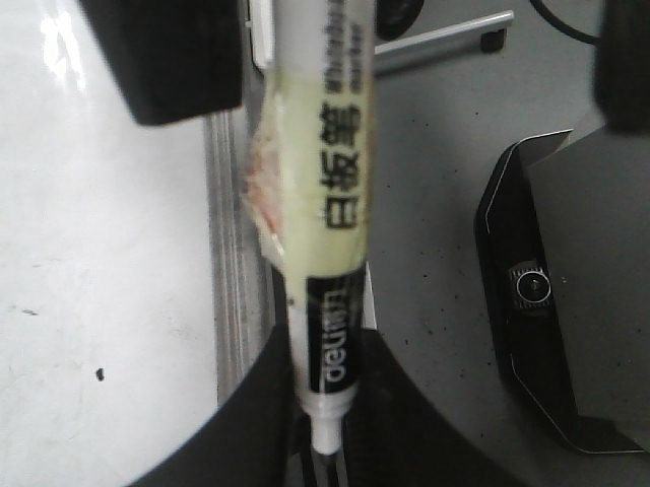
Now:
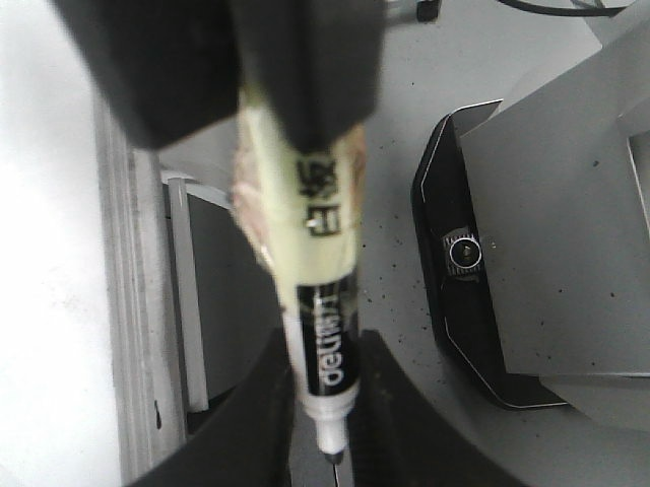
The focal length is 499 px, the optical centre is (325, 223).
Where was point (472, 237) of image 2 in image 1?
[541, 271]
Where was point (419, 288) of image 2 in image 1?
[483, 321]
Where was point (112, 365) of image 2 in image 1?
[217, 390]
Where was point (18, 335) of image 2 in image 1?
[141, 359]
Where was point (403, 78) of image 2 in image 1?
[467, 109]
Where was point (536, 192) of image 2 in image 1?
[612, 226]
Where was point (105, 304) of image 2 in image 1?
[212, 333]
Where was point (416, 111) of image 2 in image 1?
[480, 141]
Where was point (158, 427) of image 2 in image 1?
hidden
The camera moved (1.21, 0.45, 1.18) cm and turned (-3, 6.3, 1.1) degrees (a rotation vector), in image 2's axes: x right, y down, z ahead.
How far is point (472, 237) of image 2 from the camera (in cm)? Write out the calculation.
In image 1: (541, 271)
Lens distortion: small
Corrected for the turn = (541, 271) rotated by (3, -6.3, -1.1) degrees = (479, 240)
Shift in x = 479 − 472 = 7 px, too small to triangulate
Depth by eye ≈ 82.4 cm
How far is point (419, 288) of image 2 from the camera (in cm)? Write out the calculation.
In image 1: (483, 321)
Lens distortion: small
Corrected for the turn = (483, 321) rotated by (3, -6.3, -1.1) degrees = (425, 289)
Shift in x = 425 − 419 = 6 px, too small to triangulate
Depth by eye ≈ 95.6 cm
